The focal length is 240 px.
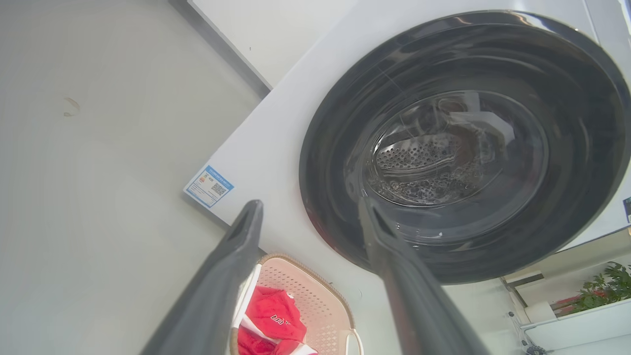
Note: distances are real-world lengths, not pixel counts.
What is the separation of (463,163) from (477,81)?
0.145 meters

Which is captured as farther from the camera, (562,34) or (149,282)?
(149,282)

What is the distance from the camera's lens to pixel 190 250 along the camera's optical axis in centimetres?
52.5

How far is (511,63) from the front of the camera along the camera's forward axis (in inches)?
11.02

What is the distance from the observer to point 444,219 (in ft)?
1.518

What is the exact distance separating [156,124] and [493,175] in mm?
769

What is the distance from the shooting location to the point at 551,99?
29.4 centimetres

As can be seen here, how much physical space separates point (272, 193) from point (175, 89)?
52.4 centimetres

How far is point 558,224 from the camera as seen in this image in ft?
1.160

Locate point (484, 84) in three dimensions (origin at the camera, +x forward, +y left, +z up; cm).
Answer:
(30.9, -22.3, 13.9)

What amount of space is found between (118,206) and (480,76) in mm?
649

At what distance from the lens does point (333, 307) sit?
58.6cm

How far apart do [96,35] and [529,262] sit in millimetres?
1122

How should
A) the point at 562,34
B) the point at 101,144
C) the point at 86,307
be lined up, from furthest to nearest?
the point at 101,144
the point at 86,307
the point at 562,34

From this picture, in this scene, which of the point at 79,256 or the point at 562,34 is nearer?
the point at 562,34

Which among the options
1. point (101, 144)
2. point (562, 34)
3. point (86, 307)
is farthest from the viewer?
point (101, 144)

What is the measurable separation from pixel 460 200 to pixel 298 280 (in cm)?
38.8

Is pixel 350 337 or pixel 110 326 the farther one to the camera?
pixel 350 337

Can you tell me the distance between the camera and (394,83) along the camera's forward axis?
32.0cm

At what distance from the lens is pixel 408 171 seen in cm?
43.4

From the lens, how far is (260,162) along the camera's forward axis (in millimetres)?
460

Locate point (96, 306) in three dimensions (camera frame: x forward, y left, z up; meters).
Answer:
(0.366, 0.351, -0.187)

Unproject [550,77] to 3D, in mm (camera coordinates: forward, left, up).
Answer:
(276, -287, 137)
